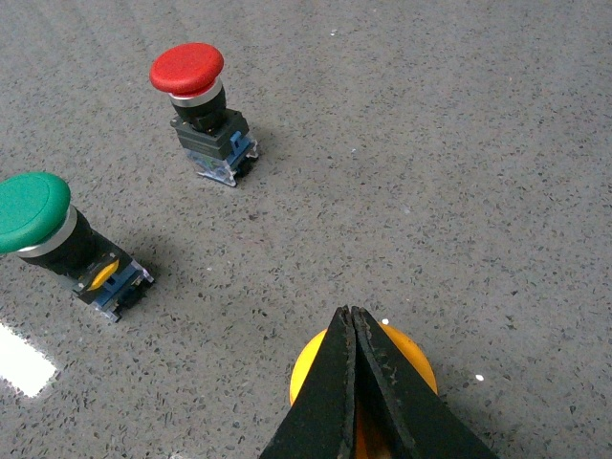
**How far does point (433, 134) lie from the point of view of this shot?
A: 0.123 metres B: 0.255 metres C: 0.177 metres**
B

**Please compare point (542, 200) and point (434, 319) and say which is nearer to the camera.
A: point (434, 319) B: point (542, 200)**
A

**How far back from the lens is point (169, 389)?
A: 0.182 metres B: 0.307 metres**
A

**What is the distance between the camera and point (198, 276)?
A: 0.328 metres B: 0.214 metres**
B

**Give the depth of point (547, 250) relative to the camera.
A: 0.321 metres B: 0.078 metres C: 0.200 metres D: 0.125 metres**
C

